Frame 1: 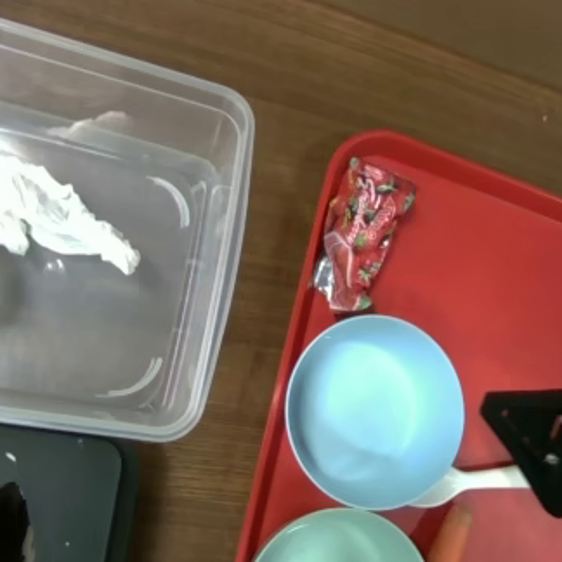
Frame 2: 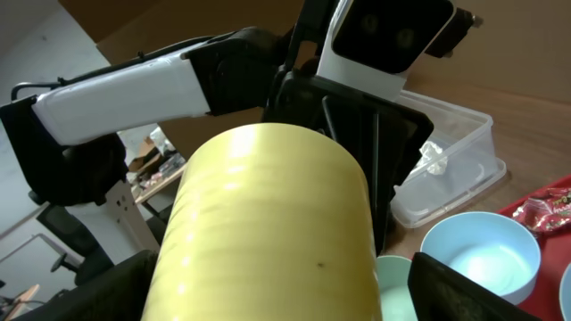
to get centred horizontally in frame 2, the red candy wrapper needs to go left.
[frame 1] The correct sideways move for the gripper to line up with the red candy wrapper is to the right.
